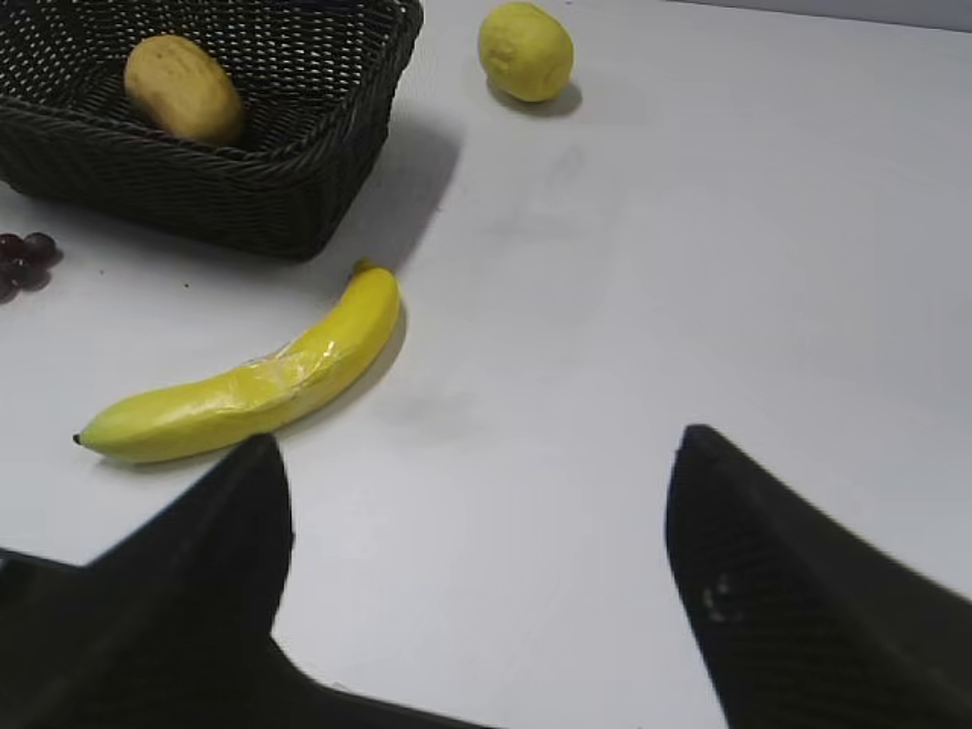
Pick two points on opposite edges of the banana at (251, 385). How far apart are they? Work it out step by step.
Physical size ≈ 16.0 cm
Edges: (123, 459), (400, 300)
Size in pixels = √((400 - 123)² + (459 - 300)²) = 319 px
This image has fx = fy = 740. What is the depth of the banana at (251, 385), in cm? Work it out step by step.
Depth = focal length · physical size / size in pixels = 740 · 16.0 / 319 = 37.1 cm
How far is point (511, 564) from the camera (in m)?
0.344
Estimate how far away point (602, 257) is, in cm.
46.2
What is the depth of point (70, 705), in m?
0.061
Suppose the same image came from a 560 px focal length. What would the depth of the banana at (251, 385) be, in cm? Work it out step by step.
Depth = focal length · physical size / size in pixels = 560 · 16.0 / 319 = 28.1 cm
